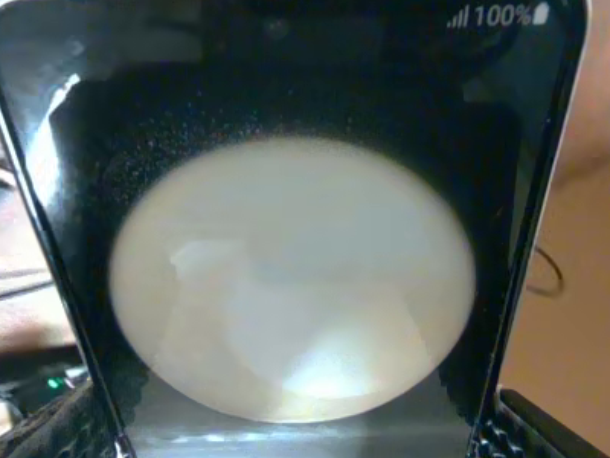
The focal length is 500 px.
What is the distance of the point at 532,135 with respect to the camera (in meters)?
0.064

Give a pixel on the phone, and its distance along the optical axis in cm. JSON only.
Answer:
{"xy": [276, 267], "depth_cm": 7.3}

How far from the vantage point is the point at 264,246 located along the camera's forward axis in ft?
0.235

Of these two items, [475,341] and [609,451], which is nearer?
[475,341]

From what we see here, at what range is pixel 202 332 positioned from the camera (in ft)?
0.257

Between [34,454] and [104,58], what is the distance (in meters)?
0.053

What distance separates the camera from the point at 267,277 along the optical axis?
0.242 feet

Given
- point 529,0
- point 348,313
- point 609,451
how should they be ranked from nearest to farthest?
point 529,0
point 348,313
point 609,451

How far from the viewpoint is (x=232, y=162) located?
6.6 centimetres

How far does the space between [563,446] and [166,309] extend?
62mm

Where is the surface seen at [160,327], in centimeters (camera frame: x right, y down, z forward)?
(-2.3, 1.6, 7.8)

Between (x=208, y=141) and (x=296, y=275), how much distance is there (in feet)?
0.076

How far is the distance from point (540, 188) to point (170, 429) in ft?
0.244

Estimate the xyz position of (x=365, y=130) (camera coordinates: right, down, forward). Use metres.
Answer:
(0.008, -0.013, 0.064)

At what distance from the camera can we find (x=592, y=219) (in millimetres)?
853

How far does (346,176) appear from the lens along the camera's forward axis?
6.7cm

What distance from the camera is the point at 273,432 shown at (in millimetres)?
90

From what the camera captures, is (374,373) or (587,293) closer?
(374,373)
